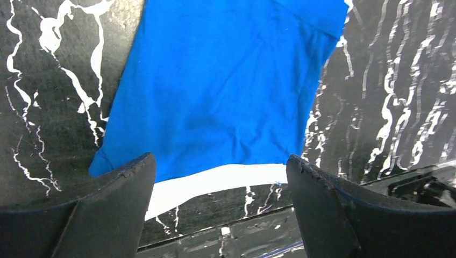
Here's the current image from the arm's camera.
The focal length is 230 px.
If I'm looking through this camera, how far away is the fabric at x=228, y=56 (cm)?
=> 19.4 centimetres
If I wanted my jaws lined up with the fabric at x=228, y=56, how far would I slide sideways (cm)?
=> Right 0.6 centimetres
